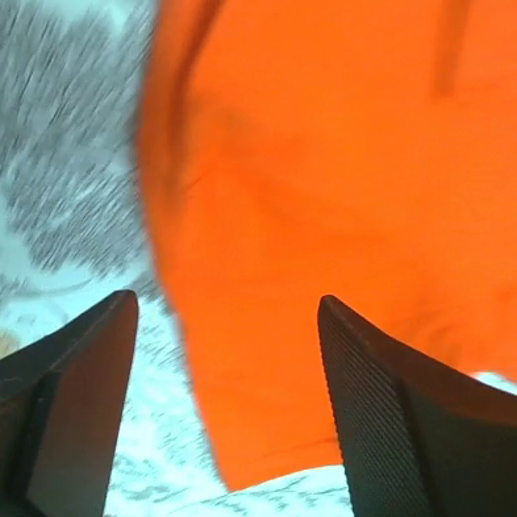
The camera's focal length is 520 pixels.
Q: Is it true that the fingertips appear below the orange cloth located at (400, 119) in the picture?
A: yes
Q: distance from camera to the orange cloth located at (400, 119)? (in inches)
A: about 8.1 inches
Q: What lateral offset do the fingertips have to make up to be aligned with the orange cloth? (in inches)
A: 2.8 inches to the right
